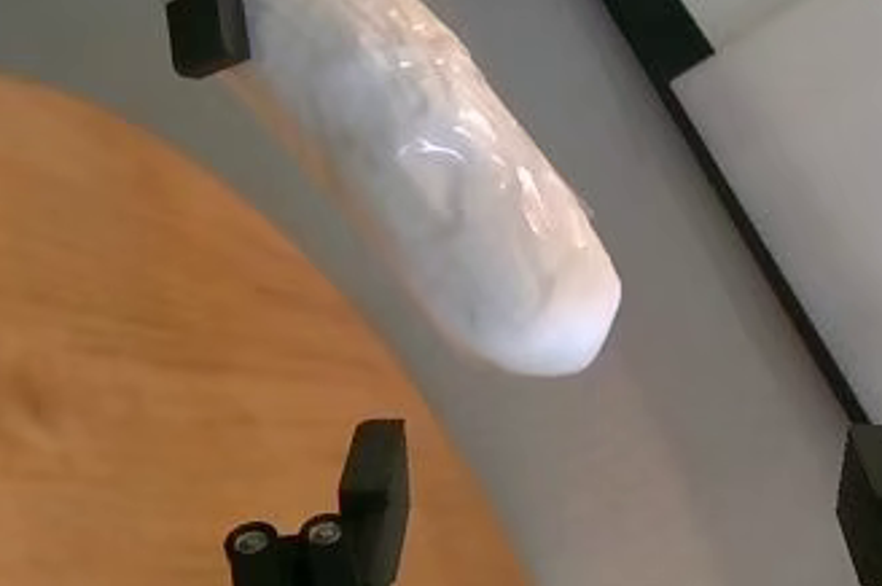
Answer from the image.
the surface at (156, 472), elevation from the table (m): 0.000
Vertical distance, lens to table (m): 0.266
